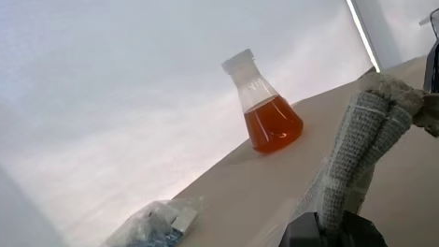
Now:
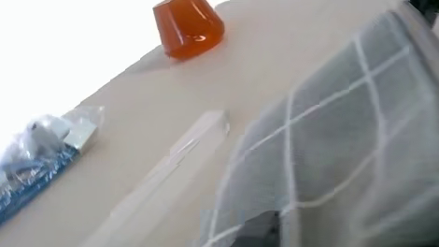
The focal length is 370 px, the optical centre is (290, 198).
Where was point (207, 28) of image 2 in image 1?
[288, 126]
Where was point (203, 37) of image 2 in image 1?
[284, 134]
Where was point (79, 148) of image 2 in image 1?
[183, 231]
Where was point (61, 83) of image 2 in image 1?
[167, 176]
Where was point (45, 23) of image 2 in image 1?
[160, 129]
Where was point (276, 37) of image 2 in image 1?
hidden
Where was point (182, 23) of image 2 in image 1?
[267, 124]
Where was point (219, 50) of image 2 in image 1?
[298, 144]
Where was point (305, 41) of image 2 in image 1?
hidden
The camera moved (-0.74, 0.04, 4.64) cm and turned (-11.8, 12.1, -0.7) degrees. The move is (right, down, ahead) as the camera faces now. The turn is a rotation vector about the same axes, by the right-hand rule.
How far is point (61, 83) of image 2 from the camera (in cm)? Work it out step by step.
In image 1: (167, 176)
Lens distortion: too large to triangulate
Depth by eye ≈ 77.7 cm
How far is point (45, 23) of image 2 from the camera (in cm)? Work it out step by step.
In image 1: (160, 129)
Lens distortion: too large to triangulate
Depth by eye ≈ 74.6 cm
